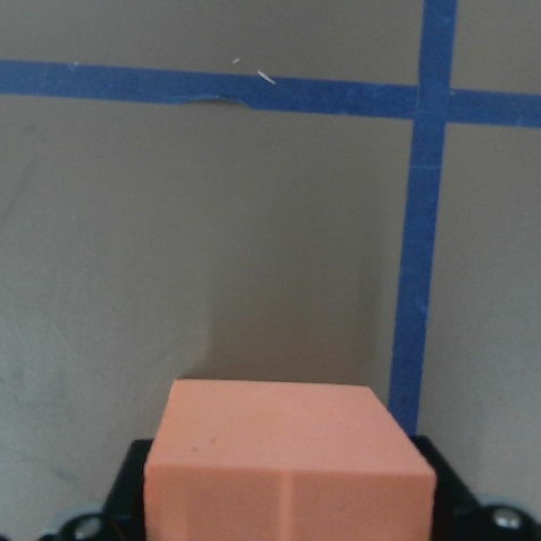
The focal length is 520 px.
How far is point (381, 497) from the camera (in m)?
0.109
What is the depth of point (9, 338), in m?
0.166
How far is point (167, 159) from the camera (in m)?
0.160
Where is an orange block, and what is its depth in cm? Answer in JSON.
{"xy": [255, 461], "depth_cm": 11.1}
